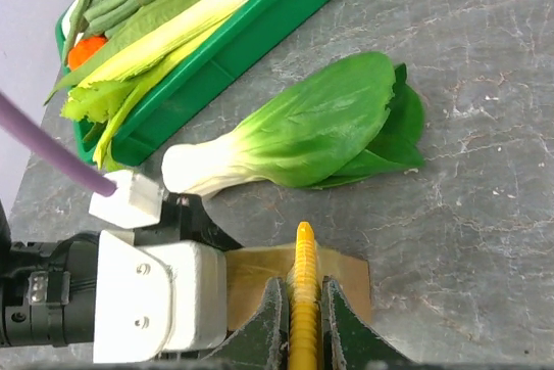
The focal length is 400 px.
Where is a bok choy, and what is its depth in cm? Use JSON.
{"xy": [347, 126], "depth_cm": 27.2}
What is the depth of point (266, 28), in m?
0.38
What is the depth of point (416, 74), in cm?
33.0
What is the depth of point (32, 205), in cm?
58.0
